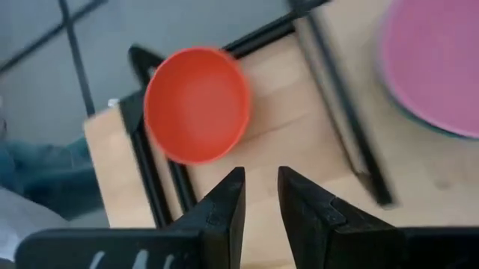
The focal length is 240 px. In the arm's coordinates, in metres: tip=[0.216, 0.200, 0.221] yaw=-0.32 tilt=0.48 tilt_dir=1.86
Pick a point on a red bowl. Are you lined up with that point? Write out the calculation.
Red bowl: pixel (196, 104)
Spot straight below the gripper: (298, 156)
Error right in the image ≈ -0.151 m
Error up in the image ≈ 0.078 m
Image right, in the arm's axes = (cos(yaw), sin(yaw)) = (cos(-0.32), sin(-0.32)) = (0.949, -0.315)
Image up, in the arm's axes = (-sin(yaw), cos(yaw)) = (0.315, 0.949)
Move = error right × image right + error up × image up = -0.151 × (0.949, -0.315) + 0.078 × (0.315, 0.949) = (-0.119, 0.122) m
Goal = tip + move = (0.216, 0.200) + (-0.119, 0.122) = (0.097, 0.322) m
Length of the move = √((-0.119)² + 0.122²) = 0.170 m
Lined up (within 0.02 m)? 0.170 ≥ 0.02, so no
